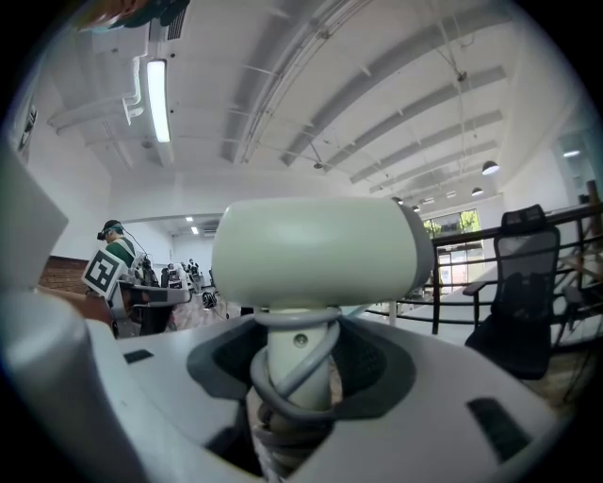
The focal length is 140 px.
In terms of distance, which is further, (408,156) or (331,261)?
(408,156)

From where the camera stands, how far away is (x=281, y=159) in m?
3.633

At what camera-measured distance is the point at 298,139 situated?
2924mm

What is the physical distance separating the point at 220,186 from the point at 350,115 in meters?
3.253

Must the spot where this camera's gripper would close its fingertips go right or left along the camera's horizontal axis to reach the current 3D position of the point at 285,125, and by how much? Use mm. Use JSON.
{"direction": "left", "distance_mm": 330}

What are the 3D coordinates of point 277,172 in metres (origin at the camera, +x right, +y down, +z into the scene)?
(-0.660, -1.916, 3.547)

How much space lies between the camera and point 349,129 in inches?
112.17

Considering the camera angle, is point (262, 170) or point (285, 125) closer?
point (285, 125)

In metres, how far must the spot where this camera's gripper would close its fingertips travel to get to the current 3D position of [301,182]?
4.281

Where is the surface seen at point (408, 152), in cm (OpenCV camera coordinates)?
(337.7, -290.6, 344.3)

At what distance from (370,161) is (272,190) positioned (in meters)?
3.557

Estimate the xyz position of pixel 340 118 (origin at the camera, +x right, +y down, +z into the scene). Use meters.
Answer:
(0.748, -2.441, 2.196)

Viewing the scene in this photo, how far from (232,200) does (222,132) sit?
140.3 centimetres

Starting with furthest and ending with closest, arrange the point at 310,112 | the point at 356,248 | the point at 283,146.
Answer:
the point at 283,146, the point at 310,112, the point at 356,248

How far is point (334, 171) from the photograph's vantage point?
4.585 metres

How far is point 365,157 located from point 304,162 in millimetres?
2027

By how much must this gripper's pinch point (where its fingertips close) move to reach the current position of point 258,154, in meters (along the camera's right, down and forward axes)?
(-1.044, -2.215, 2.927)

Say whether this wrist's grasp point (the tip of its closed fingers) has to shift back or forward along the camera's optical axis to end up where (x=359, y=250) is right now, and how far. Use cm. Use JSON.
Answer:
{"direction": "back", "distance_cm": 3.8}

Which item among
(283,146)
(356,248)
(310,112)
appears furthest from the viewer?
(283,146)

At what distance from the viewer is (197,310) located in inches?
119.11

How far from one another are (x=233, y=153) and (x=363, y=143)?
3.319 m

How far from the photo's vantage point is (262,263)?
6.9 cm

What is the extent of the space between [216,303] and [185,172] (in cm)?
340.0

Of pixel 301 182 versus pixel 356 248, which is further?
pixel 301 182

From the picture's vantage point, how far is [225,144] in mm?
2463

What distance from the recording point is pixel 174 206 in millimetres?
2175

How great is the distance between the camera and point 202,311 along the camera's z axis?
294.0cm
